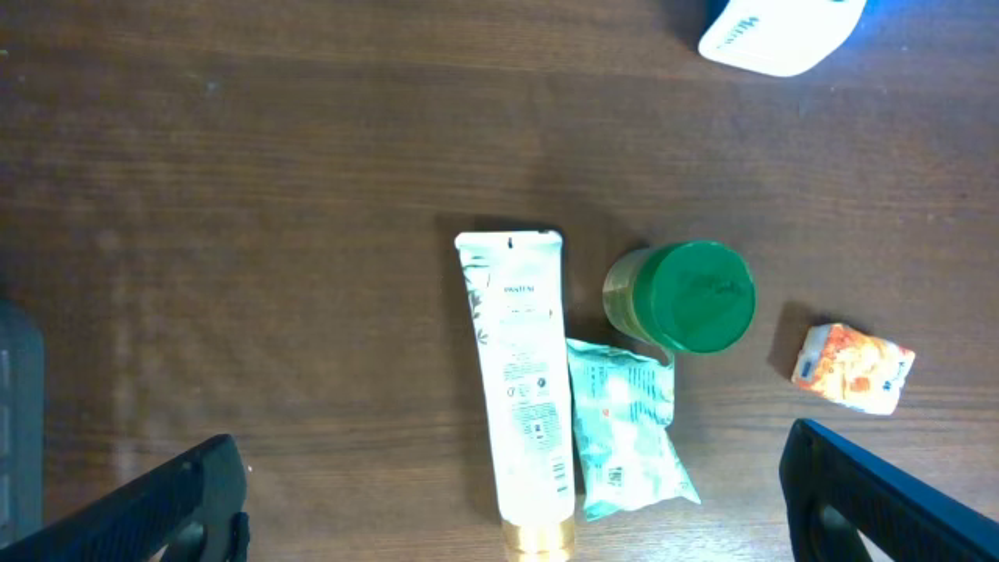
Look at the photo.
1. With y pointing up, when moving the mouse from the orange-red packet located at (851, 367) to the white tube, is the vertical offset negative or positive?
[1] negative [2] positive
2
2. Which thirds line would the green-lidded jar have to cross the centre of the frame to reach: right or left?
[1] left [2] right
1
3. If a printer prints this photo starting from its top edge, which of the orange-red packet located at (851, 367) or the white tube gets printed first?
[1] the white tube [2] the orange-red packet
1
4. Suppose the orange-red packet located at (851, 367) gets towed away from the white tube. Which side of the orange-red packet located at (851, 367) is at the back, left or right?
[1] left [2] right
1
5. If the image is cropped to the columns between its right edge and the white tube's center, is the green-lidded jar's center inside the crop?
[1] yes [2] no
1
